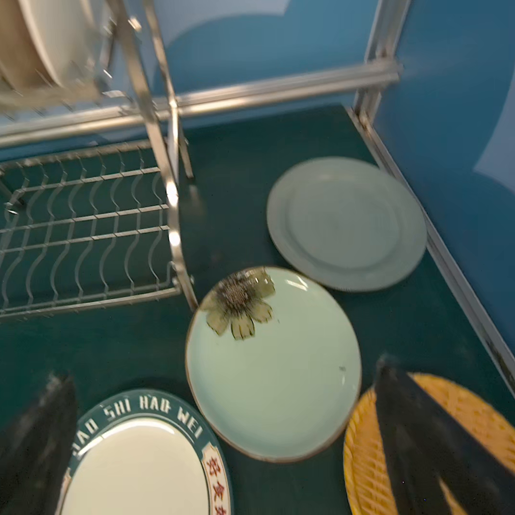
What's the distance between the gripper's fingertips and the lettered plate at pixel x=146, y=460 in centimeters? Tell me briefly. -> Estimated at 32.9 cm.
